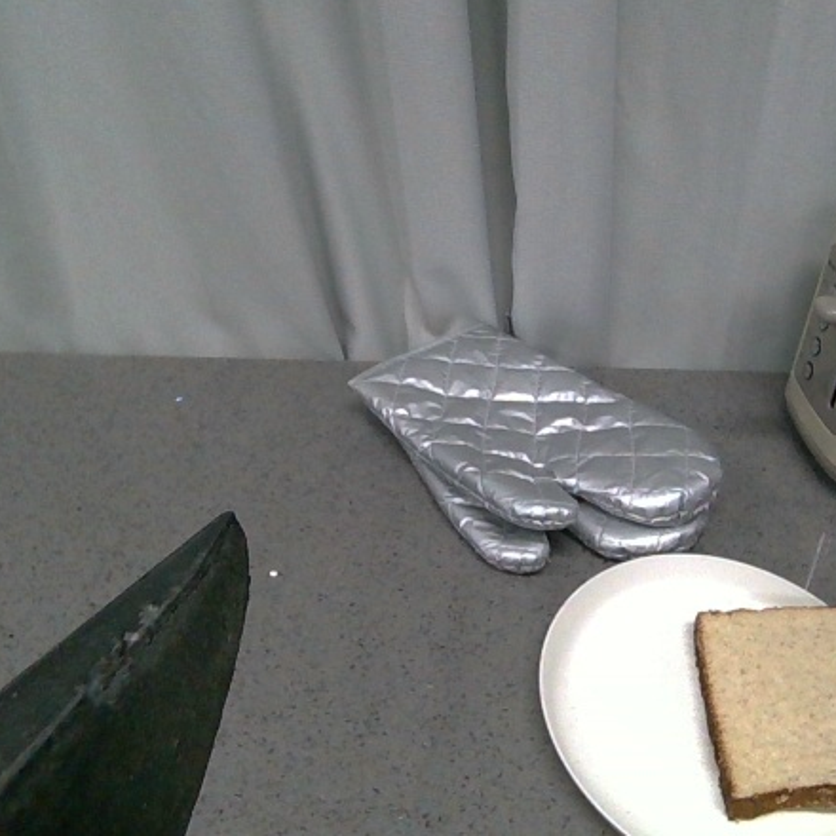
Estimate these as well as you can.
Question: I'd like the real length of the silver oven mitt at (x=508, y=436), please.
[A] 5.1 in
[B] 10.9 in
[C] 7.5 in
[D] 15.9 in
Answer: [B]

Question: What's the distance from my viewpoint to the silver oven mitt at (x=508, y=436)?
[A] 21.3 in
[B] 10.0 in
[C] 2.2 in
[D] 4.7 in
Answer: [A]

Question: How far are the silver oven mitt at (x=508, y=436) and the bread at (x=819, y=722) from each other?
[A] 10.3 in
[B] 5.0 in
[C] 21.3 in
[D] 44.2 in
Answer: [A]

